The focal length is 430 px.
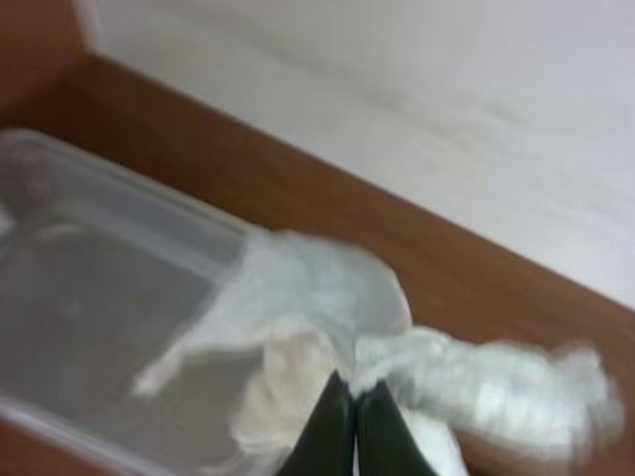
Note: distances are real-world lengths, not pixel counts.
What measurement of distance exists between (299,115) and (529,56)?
0.266 metres

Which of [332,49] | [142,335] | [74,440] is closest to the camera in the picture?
[74,440]

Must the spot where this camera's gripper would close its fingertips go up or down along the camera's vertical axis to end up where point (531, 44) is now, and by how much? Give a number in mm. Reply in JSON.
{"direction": "up", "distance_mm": 202}

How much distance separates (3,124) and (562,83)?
0.584 metres

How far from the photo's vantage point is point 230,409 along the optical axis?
0.373 metres

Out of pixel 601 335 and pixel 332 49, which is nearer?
pixel 332 49

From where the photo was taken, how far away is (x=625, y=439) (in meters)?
0.414

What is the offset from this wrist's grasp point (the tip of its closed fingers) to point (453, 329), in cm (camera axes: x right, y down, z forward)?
(13.9, 6.6, 36.0)

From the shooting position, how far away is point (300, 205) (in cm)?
51.5

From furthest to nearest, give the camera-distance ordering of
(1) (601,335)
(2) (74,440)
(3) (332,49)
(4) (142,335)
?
(1) (601,335) > (3) (332,49) > (4) (142,335) > (2) (74,440)

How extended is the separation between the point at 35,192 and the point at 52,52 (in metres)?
0.195

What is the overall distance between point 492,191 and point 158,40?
0.435m

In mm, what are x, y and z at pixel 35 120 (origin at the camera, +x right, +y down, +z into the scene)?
(-318, -133, 517)

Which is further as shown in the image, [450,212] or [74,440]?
[450,212]

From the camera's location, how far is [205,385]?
0.379 meters

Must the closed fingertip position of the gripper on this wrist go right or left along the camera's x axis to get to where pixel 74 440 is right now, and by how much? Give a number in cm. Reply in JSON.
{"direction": "left", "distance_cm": 19.5}

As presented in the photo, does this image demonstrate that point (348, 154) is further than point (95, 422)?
Yes

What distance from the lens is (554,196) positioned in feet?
1.504

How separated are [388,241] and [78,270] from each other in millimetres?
318

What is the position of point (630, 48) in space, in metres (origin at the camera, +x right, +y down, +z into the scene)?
(0.254, -0.155, 0.323)

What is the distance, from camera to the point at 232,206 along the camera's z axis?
499 millimetres

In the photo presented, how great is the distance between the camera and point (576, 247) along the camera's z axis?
50.0 centimetres

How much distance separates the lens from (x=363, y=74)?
0.446m

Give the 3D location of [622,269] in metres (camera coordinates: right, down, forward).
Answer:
(0.377, 0.038, 0.493)

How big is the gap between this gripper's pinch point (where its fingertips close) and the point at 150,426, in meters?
0.321

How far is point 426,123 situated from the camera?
0.459 meters

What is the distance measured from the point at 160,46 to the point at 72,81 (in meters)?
0.123
